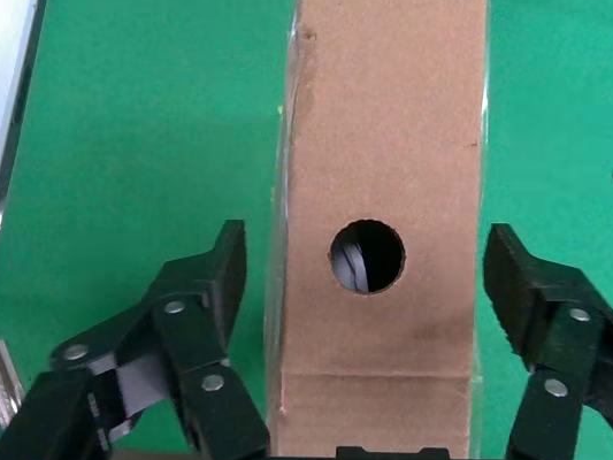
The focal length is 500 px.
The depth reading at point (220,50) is four hundred sixty-five millimetres.
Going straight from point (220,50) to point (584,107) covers three hundred fifty-one millimetres.
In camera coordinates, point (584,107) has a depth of four hundred sixty-three millimetres.
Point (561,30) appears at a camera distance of four hundred sixty-four millimetres.
